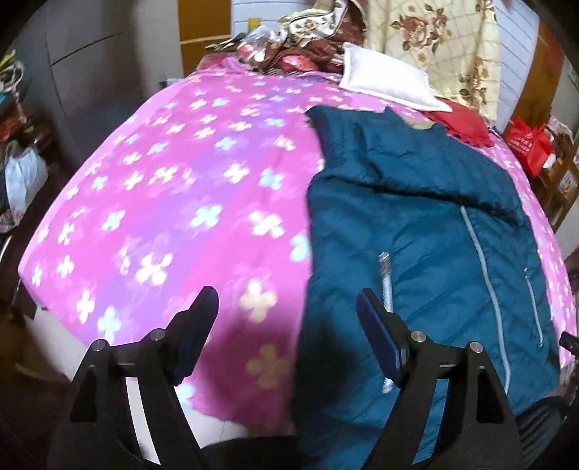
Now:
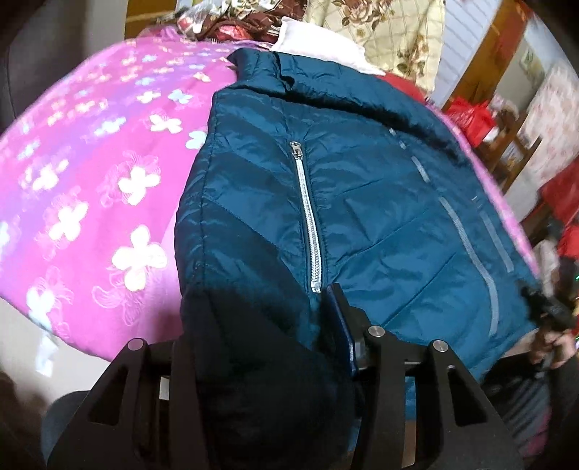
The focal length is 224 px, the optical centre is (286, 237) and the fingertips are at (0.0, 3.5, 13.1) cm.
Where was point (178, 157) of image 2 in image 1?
[288, 272]
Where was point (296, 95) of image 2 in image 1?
[383, 188]
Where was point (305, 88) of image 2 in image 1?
[392, 182]
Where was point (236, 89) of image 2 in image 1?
[328, 179]
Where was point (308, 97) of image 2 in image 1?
[393, 189]
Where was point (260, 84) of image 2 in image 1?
[350, 174]
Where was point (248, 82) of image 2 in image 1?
[338, 172]
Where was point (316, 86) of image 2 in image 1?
[400, 178]
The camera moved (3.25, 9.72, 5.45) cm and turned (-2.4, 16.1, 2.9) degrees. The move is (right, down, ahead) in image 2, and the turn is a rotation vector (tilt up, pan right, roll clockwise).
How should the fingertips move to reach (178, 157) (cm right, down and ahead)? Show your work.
Match in image 1: (288, 272)
Lens distortion: too large to triangulate
Depth by eye ≈ 17.0 cm
Right of the camera ≈ -9.5 cm
Down from the camera ≈ -7.1 cm
From the fingertips = (right, down, depth) − fingertips = (-9.5, -7.1, 17.0) − (0.0, 3.5, 13.1) = (-9.5, -10.6, 3.9) cm
Between the fingers? no
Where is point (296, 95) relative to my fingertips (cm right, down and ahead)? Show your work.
Match in image 1: (383, 188)
Lens distortion: too large to triangulate
Depth by eye ≈ 24.4 cm
Right of the camera ≈ 1.2 cm
Down from the camera ≈ -18.2 cm
From the fingertips = (right, down, depth) − fingertips = (1.2, -18.2, 24.4) − (0.0, 3.5, 13.1) = (1.2, -21.7, 11.3) cm
Between the fingers? no
